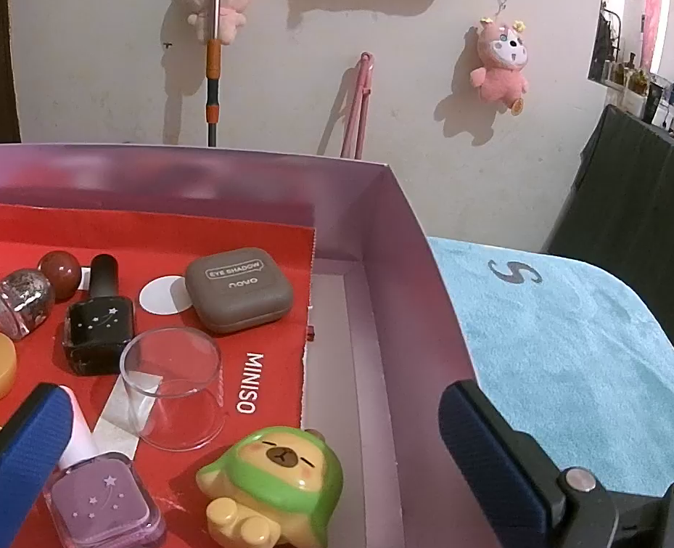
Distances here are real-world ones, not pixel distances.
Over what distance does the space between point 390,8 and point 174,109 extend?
0.654m

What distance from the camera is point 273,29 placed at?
101.0 centimetres

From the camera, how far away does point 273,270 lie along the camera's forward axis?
0.732ft

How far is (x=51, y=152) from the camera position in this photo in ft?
0.725

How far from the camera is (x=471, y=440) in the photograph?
0.312 feet

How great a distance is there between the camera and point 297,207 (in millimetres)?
255

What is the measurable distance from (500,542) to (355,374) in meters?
0.136

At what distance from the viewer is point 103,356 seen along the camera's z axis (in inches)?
6.75

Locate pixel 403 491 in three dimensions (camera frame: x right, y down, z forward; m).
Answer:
(0.029, 0.084, 0.158)

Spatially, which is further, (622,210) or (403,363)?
(622,210)

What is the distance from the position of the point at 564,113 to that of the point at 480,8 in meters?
0.406

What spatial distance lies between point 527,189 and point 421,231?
1.282m

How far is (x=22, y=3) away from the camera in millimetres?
870

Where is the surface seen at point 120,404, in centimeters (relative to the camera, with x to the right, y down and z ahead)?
(-9.0, 5.7, 16.7)

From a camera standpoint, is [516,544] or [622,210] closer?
[516,544]

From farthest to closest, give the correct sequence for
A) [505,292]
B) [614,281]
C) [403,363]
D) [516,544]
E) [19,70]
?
[19,70] > [614,281] > [505,292] > [403,363] > [516,544]

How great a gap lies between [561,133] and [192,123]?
1.101 metres

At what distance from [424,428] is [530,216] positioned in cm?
137.8

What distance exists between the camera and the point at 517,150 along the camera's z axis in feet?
4.035

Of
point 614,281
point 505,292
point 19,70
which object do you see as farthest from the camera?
point 19,70

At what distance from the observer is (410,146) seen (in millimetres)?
1216

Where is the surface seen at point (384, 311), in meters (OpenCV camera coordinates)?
(0.024, 0.019, 0.225)

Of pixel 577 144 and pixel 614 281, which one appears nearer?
pixel 614 281
